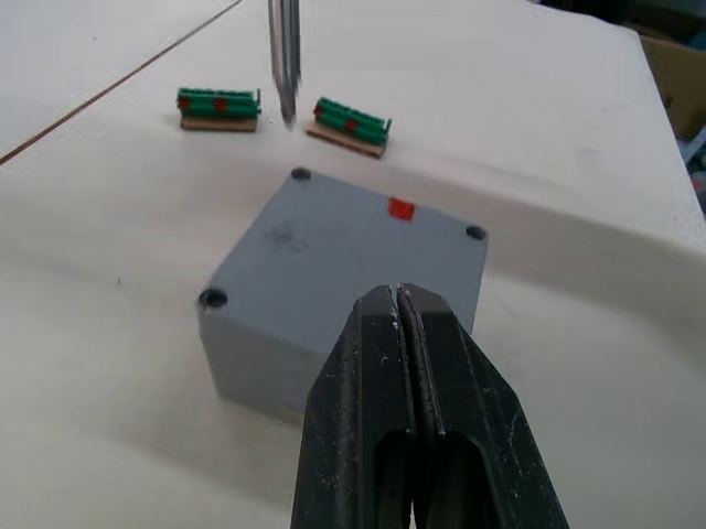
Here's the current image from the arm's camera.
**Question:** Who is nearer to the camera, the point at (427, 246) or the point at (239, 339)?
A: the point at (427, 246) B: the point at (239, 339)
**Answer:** B

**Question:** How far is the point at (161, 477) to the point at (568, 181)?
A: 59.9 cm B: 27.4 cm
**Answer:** B

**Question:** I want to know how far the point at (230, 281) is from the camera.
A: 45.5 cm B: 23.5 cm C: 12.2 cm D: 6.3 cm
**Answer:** C

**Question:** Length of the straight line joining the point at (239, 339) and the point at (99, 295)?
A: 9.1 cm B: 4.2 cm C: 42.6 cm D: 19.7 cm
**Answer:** A

